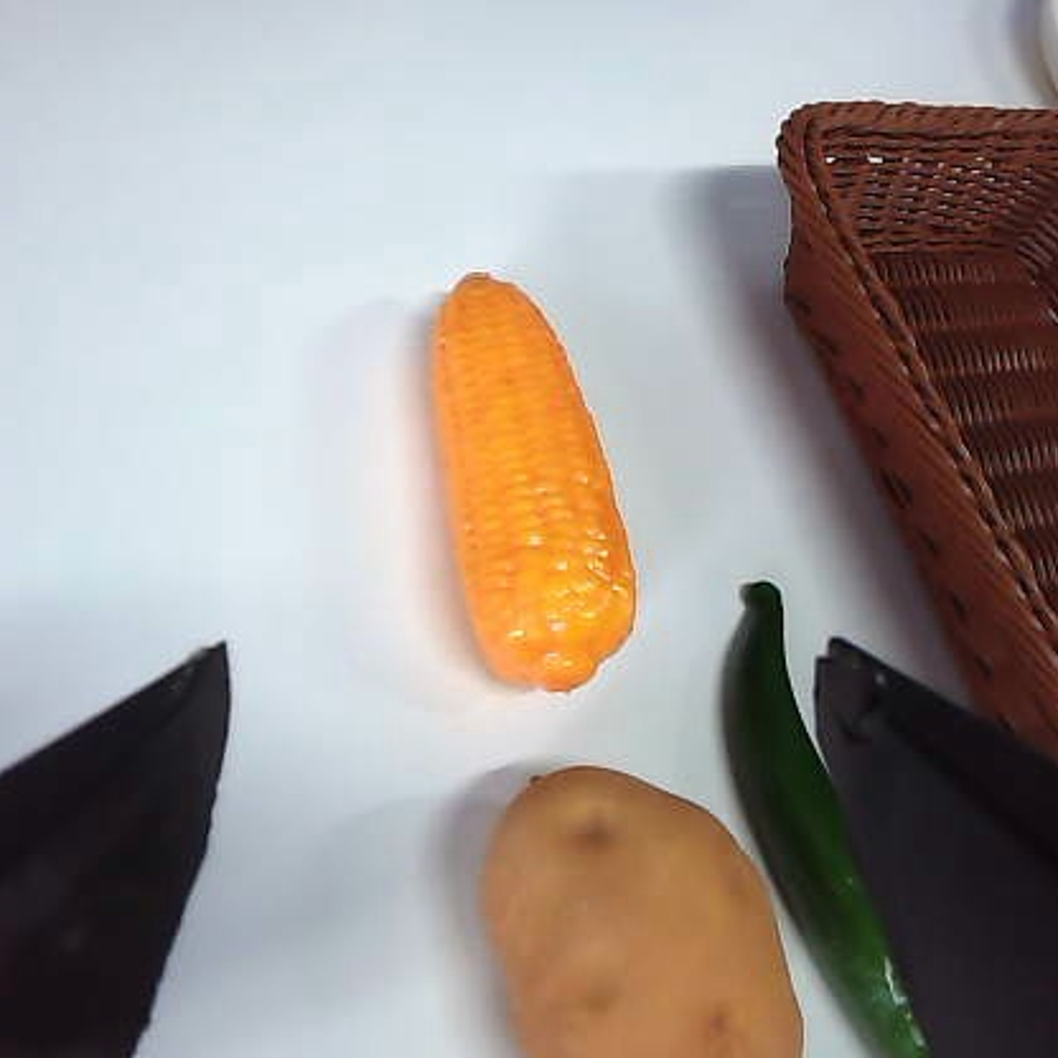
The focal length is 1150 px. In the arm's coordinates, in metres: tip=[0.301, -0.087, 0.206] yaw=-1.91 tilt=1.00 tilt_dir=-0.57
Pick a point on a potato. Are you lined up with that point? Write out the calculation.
Potato: pixel (626, 911)
Spot straight below the gripper: (261, 985)
Offset right in the image ≈ 0.065 m
Offset up in the image ≈ 0.006 m
Image right, in the arm's axes = (cos(yaw), sin(yaw)) = (cos(-1.91), sin(-1.91)) = (-0.333, -0.943)
Image up, in the arm's axes = (-sin(yaw), cos(yaw)) = (0.943, -0.333)
Move = offset right × image right + offset up × image up = 0.065 × (-0.333, -0.943) + 0.006 × (0.943, -0.333) = (-0.016, -0.063) m
Target = tip + move = (0.301, -0.087) + (-0.016, -0.063) = (0.285, -0.150) m
Distance to move = √((-0.016)² + (-0.063)²) = 0.065 m
Lined up (within 0.02 m)? 0.065 ≥ 0.02, so no
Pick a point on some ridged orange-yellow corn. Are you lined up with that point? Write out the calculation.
Ridged orange-yellow corn: pixel (548, 576)
Spot straight below the gripper: (261, 985)
Offset right in the image ≈ 0.053 m
Offset up in the image ≈ 0.092 m
Image right, in the arm's axes = (cos(yaw), sin(yaw)) = (cos(-1.91), sin(-1.91)) = (-0.333, -0.943)
Image up, in the arm's axes = (-sin(yaw), cos(yaw)) = (0.943, -0.333)
Move = offset right × image right + offset up × image up = 0.053 × (-0.333, -0.943) + 0.092 × (0.943, -0.333) = (0.069, -0.081) m
Target = tip + move = (0.301, -0.087) + (0.069, -0.081) = (0.370, -0.168) m
Distance to move = √(0.069² + (-0.081)²) = 0.106 m
Lined up (within 0.02 m)? 0.106 ≥ 0.02, so no
